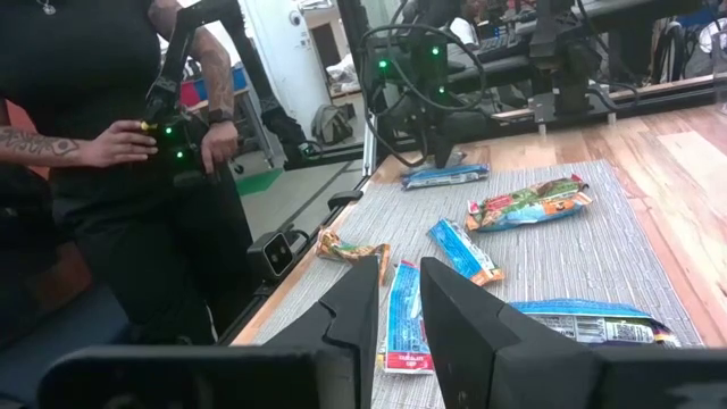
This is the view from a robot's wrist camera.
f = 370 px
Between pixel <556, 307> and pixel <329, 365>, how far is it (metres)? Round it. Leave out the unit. 0.27
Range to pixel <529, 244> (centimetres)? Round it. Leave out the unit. 38
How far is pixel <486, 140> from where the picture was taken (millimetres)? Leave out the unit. 708
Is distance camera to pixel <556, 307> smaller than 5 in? no
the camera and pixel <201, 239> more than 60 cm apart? yes
